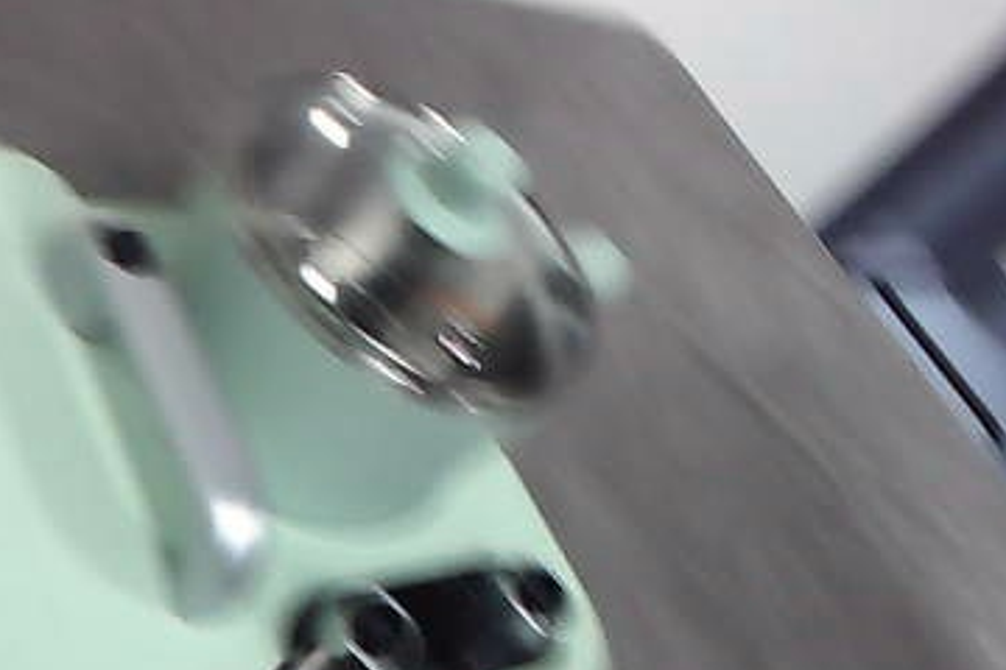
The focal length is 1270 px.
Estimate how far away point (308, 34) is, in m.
0.82
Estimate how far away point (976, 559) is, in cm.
83.8
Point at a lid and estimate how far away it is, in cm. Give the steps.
Pixel: (389, 213)
Edge pixels: (276, 103), (561, 387)
Size in pixels = sqrt((561 - 276)^2 + (387 - 103)^2) = 402 px
True size ≈ 15.1 cm
Distance = focal length * true size / size in pixels = 1270 * 15.1 / 402 = 47.7 cm
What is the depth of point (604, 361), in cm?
76.2
